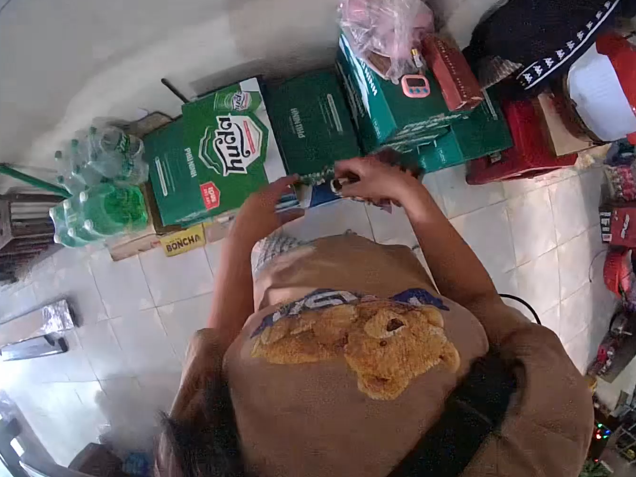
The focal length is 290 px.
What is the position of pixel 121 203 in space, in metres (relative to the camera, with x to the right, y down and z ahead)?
(-0.651, -0.115, 0.793)

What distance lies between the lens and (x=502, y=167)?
0.883 metres

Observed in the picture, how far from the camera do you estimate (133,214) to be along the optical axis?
2.873ft

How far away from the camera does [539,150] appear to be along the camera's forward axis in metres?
0.727

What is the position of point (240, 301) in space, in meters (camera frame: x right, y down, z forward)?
(-0.112, 0.091, 0.403)

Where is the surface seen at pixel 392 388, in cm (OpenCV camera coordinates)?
(5.0, 10.2, 17.2)

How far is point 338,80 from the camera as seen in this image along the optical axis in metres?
0.854

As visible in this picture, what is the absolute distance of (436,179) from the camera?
4.635 feet

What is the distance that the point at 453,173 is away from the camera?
1.401m

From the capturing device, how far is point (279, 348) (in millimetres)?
216

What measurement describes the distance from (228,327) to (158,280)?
46.33 inches

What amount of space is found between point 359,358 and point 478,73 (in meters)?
0.983

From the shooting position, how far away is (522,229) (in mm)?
1354

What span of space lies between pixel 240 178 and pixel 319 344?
82.3 centimetres

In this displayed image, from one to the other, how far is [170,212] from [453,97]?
0.980m

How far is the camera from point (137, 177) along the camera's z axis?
93.7 cm
